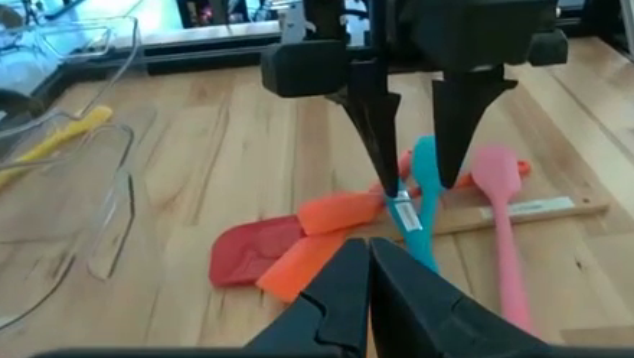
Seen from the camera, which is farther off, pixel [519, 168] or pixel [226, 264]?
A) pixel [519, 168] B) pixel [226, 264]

A

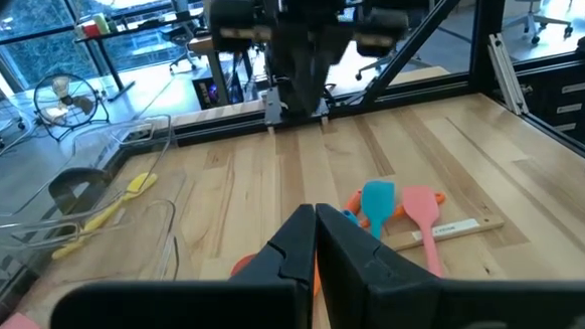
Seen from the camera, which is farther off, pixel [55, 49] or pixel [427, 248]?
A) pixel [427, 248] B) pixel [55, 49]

B

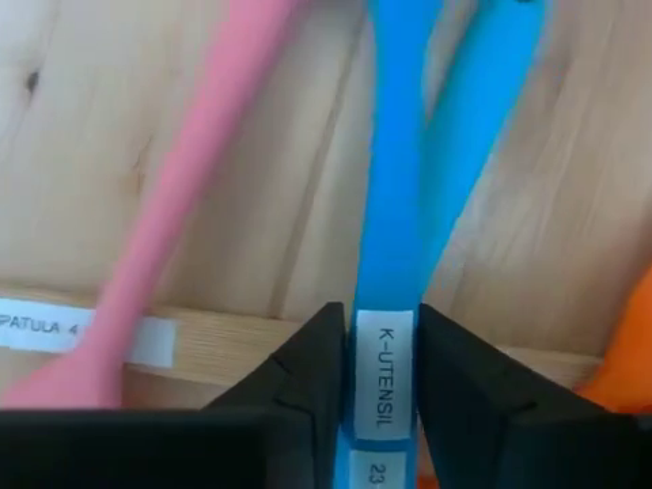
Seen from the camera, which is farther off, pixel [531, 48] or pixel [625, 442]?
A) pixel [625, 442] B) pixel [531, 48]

B

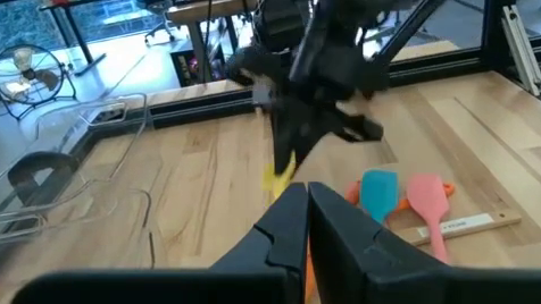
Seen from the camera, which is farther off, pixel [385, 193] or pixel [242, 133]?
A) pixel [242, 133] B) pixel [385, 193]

A

